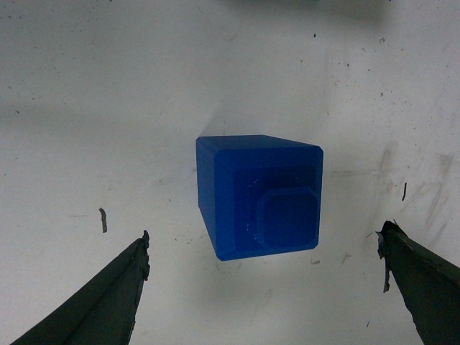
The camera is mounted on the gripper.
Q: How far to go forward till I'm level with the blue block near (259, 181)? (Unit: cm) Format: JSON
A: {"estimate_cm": 1.7}
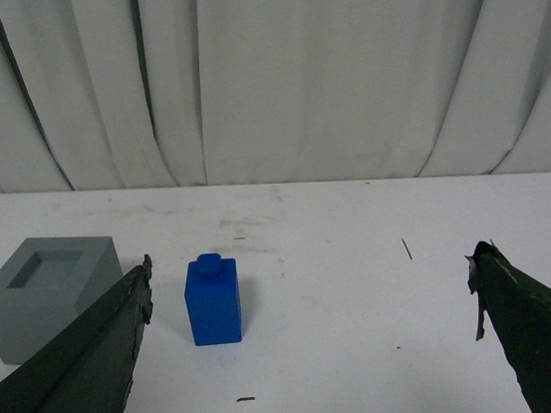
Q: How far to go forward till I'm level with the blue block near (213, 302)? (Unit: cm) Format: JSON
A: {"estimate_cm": 17.1}
